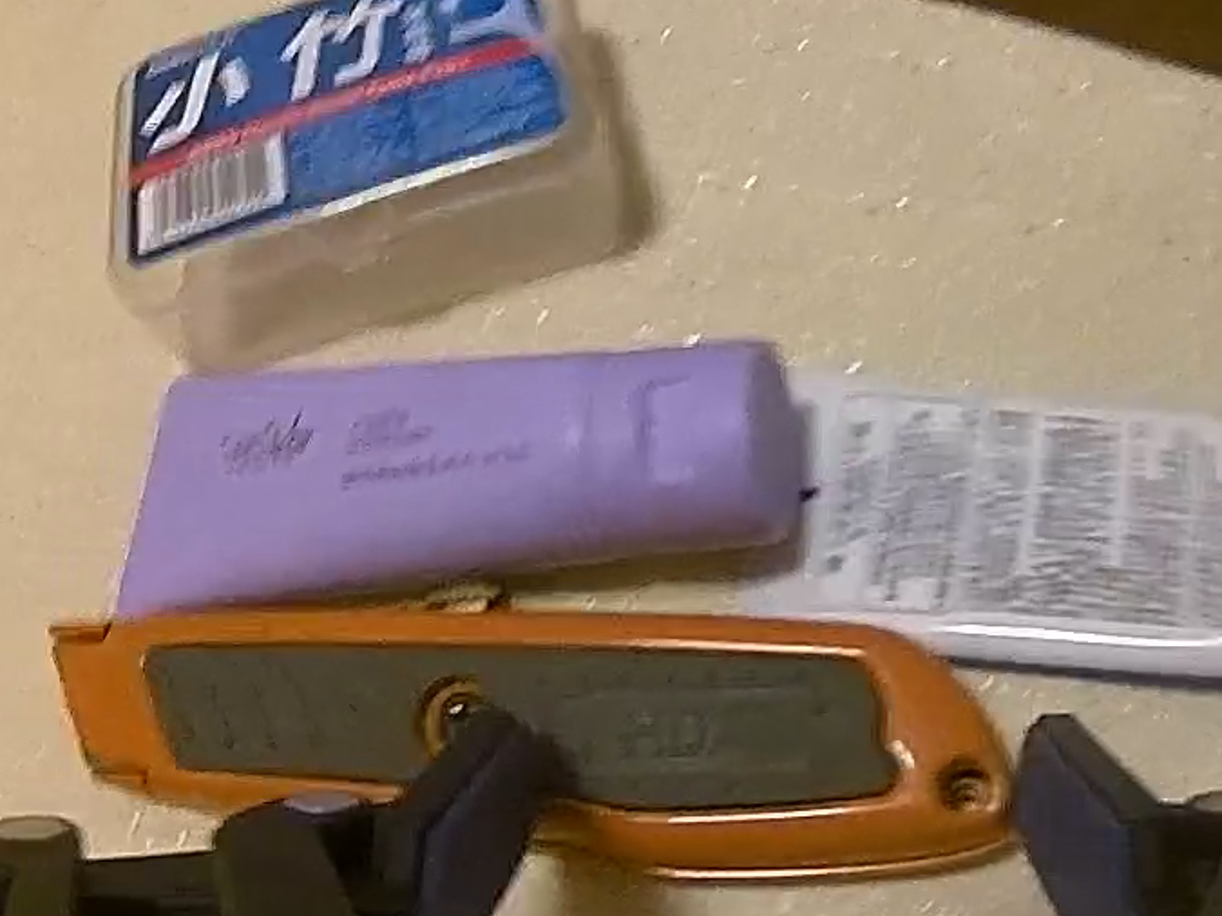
Prompt: Which image half, left or right, should the arm drop a lid in so it is on the other side from the white tube?
A. right B. left
Response: B

Prompt: Suppose another picture is butted against this photo's right edge. Is the white tube nearer that shared border than the opposite edge?
A. yes B. no
Response: A

